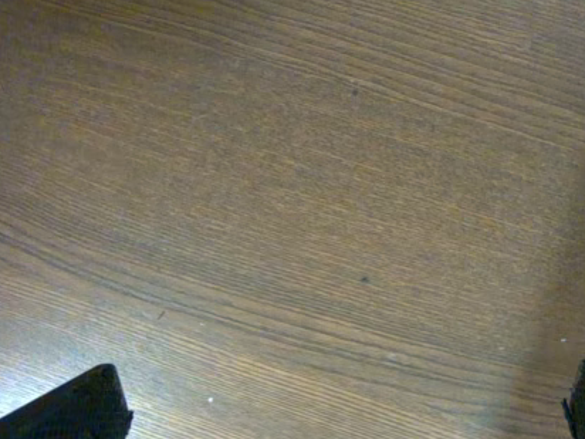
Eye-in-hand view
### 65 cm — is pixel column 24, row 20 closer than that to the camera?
yes

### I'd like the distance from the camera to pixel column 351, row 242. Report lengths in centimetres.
27.6

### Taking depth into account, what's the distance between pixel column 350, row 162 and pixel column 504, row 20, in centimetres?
12.9

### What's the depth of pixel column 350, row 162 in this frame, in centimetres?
28.0

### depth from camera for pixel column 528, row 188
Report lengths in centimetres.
25.8

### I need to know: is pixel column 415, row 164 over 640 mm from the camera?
no

